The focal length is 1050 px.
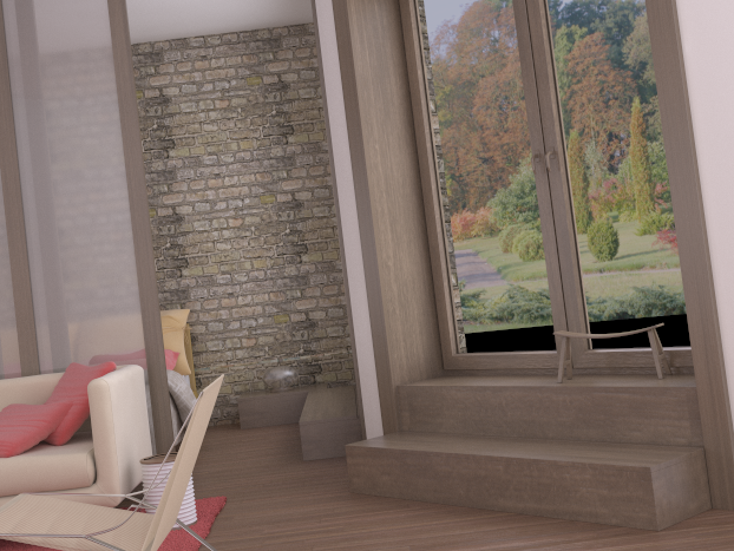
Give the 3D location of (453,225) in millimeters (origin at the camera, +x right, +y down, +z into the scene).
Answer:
(471, -271, 5701)

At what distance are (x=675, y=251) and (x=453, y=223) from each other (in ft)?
4.44

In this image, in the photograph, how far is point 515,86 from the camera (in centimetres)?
530

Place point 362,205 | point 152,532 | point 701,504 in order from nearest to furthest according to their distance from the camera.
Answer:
point 152,532
point 701,504
point 362,205

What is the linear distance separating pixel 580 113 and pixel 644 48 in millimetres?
452

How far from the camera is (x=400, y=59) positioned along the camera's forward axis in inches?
229

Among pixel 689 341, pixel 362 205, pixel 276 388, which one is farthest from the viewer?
pixel 276 388

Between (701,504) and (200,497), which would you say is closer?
(701,504)

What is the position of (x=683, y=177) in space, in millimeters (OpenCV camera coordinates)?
(1262, -392, 4195)

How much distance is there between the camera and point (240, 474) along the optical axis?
6.22 metres

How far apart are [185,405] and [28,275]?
1.77m

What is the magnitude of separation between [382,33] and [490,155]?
0.95 m

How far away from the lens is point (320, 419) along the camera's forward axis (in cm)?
645

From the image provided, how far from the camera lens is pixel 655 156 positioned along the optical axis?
4736 mm

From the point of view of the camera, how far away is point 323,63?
5827 mm

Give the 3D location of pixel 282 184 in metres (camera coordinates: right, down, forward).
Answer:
(-0.70, -0.76, 8.68)

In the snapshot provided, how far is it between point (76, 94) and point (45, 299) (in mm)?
1162

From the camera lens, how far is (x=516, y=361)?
5.43 meters

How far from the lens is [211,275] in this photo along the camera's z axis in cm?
866

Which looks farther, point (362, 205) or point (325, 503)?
point (362, 205)

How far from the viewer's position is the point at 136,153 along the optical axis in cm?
582

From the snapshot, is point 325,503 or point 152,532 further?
point 325,503

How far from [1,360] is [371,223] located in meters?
2.23
